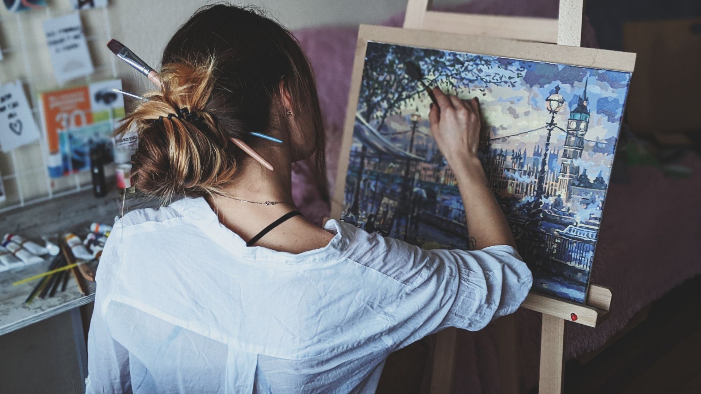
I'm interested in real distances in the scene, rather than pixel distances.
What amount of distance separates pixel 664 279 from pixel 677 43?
148 centimetres

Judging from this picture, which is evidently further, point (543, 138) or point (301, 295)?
point (543, 138)

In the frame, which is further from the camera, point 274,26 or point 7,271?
point 7,271

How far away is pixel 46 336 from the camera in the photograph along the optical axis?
135cm

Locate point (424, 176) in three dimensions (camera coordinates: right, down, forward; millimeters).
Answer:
(170, -48, 1278)

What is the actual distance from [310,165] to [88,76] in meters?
0.80

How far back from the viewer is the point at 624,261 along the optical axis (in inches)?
82.0

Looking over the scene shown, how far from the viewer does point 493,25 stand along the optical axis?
1291 millimetres

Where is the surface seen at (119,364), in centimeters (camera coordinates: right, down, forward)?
(-37, 27, 89)

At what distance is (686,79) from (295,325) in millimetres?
3017

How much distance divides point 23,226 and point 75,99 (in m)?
0.40

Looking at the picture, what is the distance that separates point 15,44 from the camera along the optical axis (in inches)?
59.7

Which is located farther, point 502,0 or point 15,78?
point 502,0

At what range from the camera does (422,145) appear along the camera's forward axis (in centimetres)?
128

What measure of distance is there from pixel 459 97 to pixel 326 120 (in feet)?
3.27

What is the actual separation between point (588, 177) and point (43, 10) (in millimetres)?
1469

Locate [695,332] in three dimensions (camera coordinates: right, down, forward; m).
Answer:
(1.32, 0.52, 2.13)

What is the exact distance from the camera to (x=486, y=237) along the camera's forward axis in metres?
0.99

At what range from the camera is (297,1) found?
187 cm

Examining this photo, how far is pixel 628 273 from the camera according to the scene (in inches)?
80.7

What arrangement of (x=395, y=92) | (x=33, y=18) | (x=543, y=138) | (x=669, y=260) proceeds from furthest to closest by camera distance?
(x=669, y=260) → (x=33, y=18) → (x=395, y=92) → (x=543, y=138)

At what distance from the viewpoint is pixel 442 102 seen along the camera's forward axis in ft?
3.93

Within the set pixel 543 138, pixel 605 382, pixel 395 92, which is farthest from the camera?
pixel 605 382
